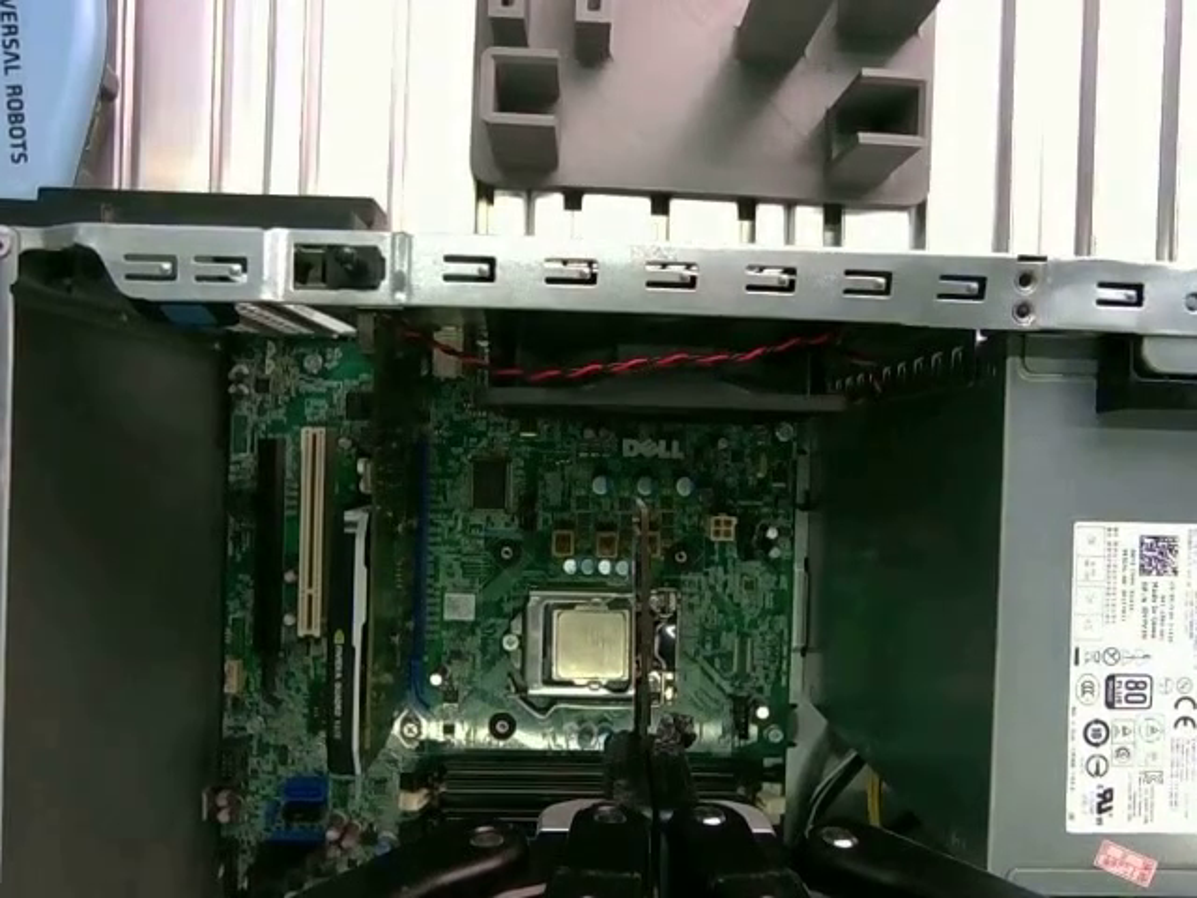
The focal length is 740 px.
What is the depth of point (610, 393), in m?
0.18
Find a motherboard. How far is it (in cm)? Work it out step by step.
Position in the image: (434, 547)
Endpoints: (226, 607), (789, 633)
Apparent size = √((789 − 226)² + (633 − 607)²) = 564 px
Physical size ≈ 24.3 cm
Distance = focal length × physical size / apparent size = 740 × 24.3 / 564 = 31.9 cm
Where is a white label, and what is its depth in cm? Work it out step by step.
Position in the image: (1132, 663)
Endpoints: (1131, 522), (1131, 831)
Apparent size = 831 − 522 = 309 px
Physical size ≈ 7.7 cm
Distance = focal length × physical size / apparent size = 740 × 7.7 / 309 = 18.4 cm
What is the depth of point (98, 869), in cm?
22.2
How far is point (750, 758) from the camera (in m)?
0.32
